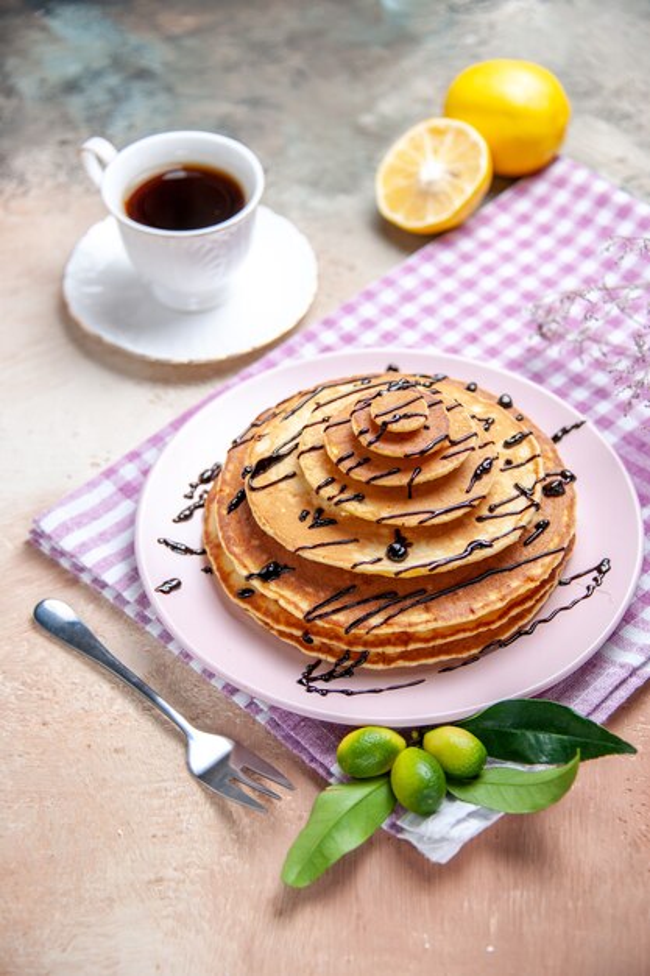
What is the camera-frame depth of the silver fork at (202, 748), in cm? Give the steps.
Edges: (34, 606), (279, 798)
Physical span across the view ~ 13.7 cm
Span in pixels = sqrt((279 - 34)**2 + (798 - 606)**2) = 311 px
Focal length ~ 1610 px
Depth = focal length * physical span / span in pixels = 1610 * 13.7 / 311 = 70.9 cm
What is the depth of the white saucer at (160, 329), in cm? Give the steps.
Edges: (62, 295), (317, 279)
Physical span across the view ~ 14.0 cm
Span in pixels = sqrt((317 - 62)**2 + (295 - 279)**2) = 256 px
Depth = focal length * physical span / span in pixels = 1610 * 14.0 / 256 = 88.0 cm
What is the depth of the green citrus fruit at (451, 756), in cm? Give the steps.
Edges: (433, 728), (475, 777)
Physical span across the view ~ 2.7 cm
Span in pixels = sqrt((475 - 433)**2 + (777 - 728)**2) = 65 px
Depth = focal length * physical span / span in pixels = 1610 * 2.7 / 65 = 66.9 cm
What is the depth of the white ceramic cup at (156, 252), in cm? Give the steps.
Edges: (85, 170), (263, 170)
Physical span across the view ~ 9.5 cm
Span in pixels = 263 - 85 = 178 px
Depth = focal length * physical span / span in pixels = 1610 * 9.5 / 178 = 85.9 cm
